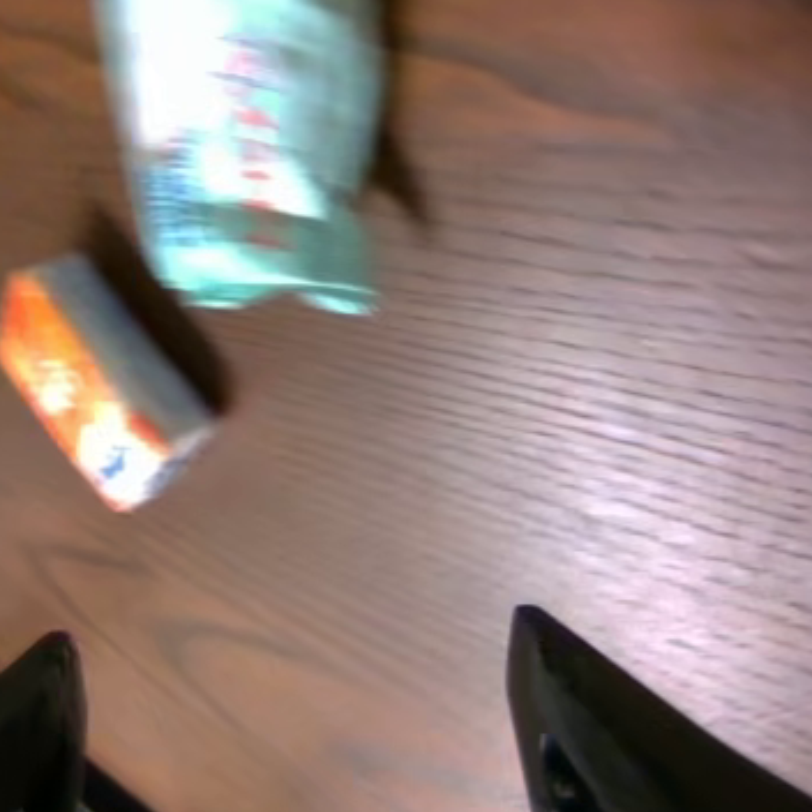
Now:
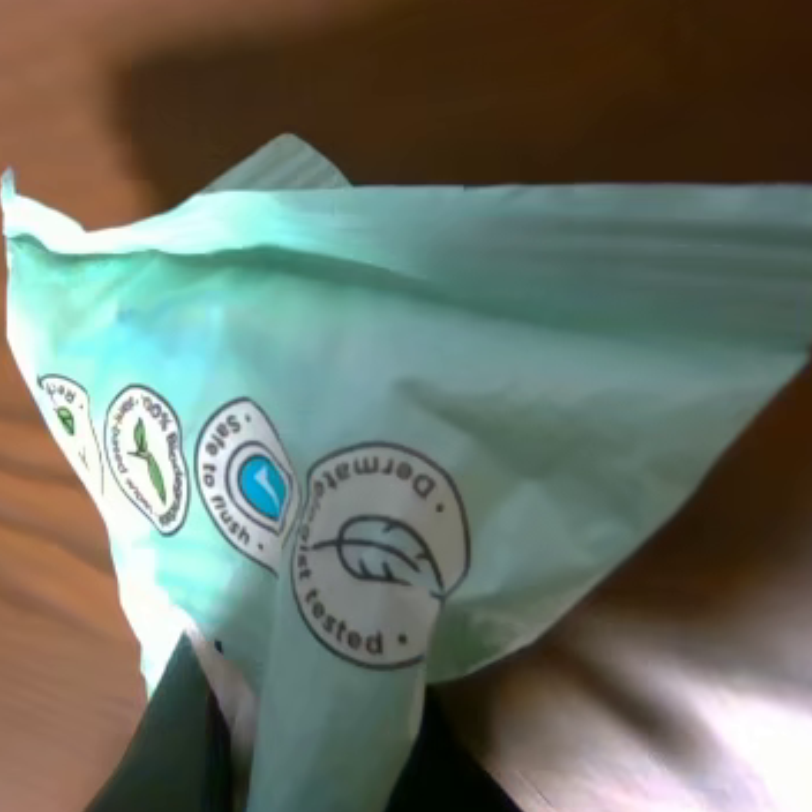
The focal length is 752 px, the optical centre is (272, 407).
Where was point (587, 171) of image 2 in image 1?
out of view
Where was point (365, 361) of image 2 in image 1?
out of view
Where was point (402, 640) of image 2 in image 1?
moved
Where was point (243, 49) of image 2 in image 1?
out of view
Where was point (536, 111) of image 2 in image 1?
out of view
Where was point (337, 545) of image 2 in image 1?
out of view
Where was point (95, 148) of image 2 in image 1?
out of view
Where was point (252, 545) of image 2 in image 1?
out of view
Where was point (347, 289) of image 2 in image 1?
out of view
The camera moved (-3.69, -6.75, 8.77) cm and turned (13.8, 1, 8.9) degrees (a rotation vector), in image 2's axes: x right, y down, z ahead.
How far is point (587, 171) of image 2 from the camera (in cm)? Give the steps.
Same point in image 1: out of view, so can't triangulate
Depth by eye ≈ 7.4 cm
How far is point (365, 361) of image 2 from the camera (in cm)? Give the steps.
Same point in image 1: out of view, so can't triangulate
Depth by eye ≈ 7.2 cm
